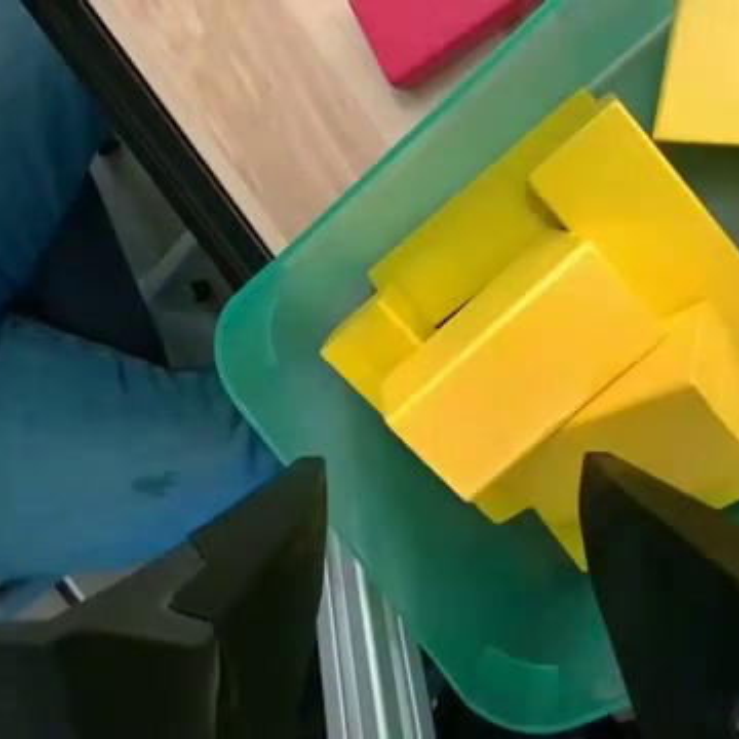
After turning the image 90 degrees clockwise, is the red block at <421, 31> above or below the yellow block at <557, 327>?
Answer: Above
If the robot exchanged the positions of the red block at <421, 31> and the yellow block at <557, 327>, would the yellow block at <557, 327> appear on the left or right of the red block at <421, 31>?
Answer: Left
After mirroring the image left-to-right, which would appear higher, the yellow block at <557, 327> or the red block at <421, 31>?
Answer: The red block
